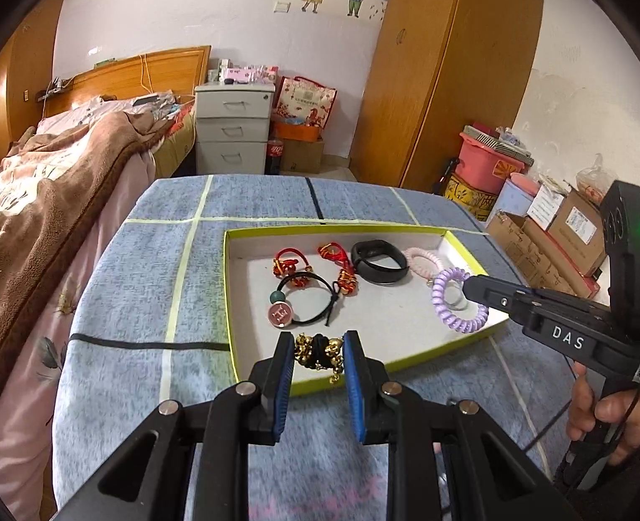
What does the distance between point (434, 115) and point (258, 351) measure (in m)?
1.13

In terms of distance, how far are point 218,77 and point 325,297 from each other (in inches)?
64.30

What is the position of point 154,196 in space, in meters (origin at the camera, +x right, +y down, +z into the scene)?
(-0.230, -0.092, 0.298)

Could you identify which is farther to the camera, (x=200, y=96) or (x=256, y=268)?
(x=200, y=96)

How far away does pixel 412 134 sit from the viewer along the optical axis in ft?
3.22

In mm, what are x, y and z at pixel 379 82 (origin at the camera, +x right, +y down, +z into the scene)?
(354, -1063, 1238)

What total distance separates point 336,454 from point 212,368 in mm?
104

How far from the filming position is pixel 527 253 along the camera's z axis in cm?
58.5

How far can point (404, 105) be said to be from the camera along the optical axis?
3.321ft

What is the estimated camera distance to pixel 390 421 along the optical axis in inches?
2.46

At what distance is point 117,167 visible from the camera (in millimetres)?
467

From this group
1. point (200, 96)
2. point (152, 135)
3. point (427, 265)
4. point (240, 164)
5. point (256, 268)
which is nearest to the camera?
point (256, 268)

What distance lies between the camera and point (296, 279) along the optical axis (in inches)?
9.02

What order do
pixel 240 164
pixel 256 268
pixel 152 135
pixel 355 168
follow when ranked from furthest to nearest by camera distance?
pixel 355 168 → pixel 240 164 → pixel 152 135 → pixel 256 268

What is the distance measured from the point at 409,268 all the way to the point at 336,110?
166.1 cm

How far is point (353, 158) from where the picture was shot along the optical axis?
1728 millimetres

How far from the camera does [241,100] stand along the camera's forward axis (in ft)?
3.35

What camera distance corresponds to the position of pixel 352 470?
0.12 m

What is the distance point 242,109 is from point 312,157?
612 mm

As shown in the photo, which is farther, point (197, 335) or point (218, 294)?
point (218, 294)

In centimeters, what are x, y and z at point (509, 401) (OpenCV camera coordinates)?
(18.6, 13.4, 17.2)

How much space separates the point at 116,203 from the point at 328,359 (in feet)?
2.04

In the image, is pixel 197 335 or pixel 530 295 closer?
pixel 530 295
